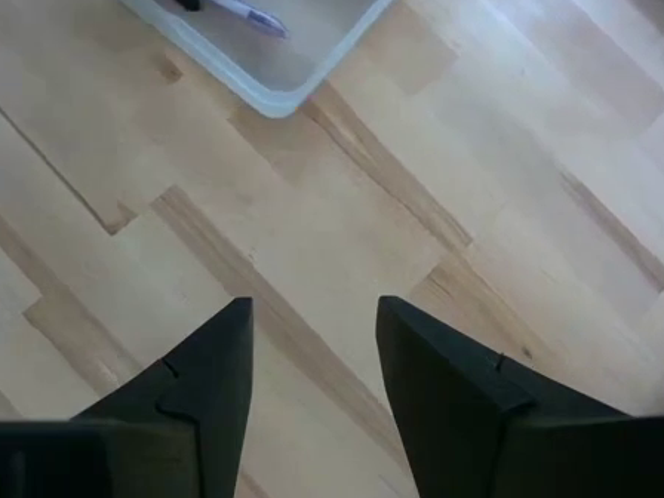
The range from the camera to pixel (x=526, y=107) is 29.9cm.
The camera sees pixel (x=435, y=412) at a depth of 8.1cm.
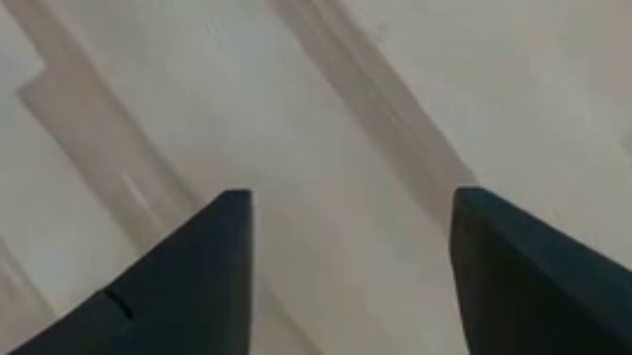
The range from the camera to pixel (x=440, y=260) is 25.0cm.
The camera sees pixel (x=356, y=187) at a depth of 24.8cm.
